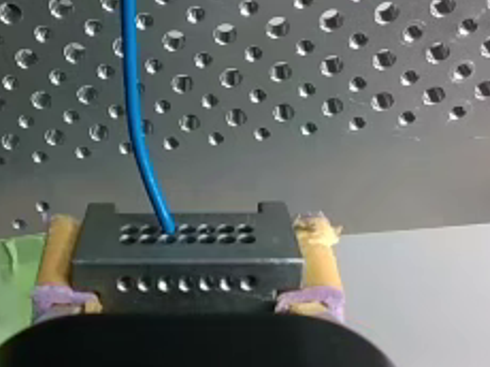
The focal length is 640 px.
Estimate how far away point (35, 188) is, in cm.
29.9
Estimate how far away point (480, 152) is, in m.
0.279
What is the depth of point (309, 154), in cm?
28.3
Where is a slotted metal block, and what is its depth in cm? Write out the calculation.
Position in the image: (218, 267)
Edge pixels: (73, 260), (301, 257)
Size in pixels = √((301 - 73)² + (260 - 257)²) = 228 px
Physical size ≈ 3.7 cm
Depth = focal length × physical size / size in pixels = 640 × 3.7 / 228 = 10.4 cm
